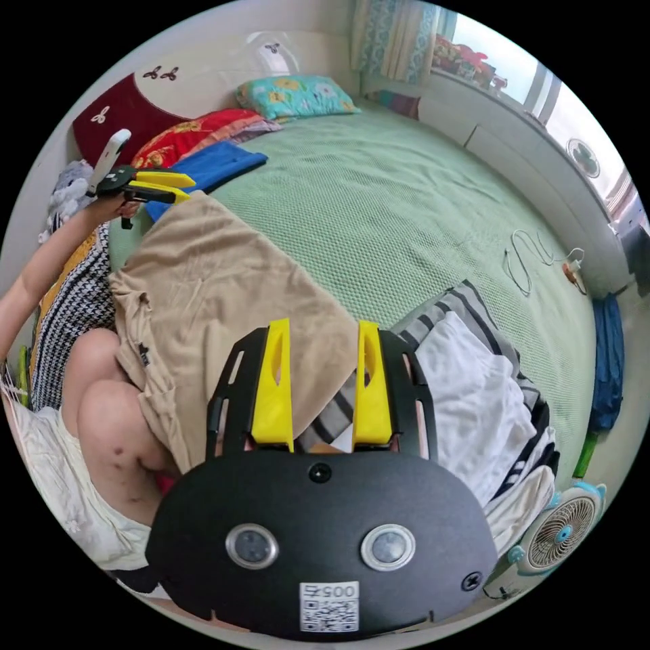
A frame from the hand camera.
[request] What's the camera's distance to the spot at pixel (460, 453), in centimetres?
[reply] 13.6 cm
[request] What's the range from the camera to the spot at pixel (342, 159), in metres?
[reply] 0.350 m
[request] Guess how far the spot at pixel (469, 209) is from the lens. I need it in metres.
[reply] 0.346 m
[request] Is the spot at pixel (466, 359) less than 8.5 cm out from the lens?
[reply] no
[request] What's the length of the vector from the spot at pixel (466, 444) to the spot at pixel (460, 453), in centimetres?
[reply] 1.1 cm
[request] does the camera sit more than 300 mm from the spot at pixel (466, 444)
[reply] no
